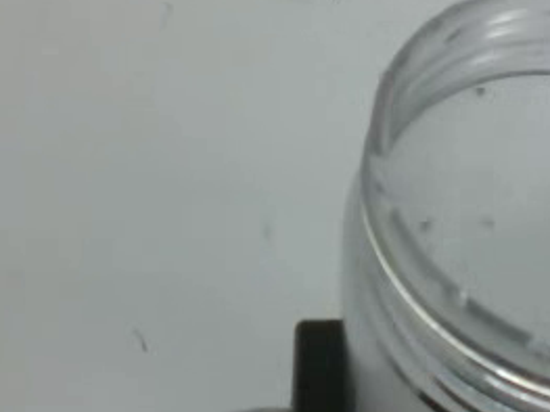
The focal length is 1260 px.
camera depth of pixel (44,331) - 454 mm.
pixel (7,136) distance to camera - 507 mm.
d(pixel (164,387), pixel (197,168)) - 100 mm.
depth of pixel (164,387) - 444 mm.
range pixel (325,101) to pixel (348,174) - 40 mm.
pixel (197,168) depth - 504 mm.
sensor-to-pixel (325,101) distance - 530 mm.
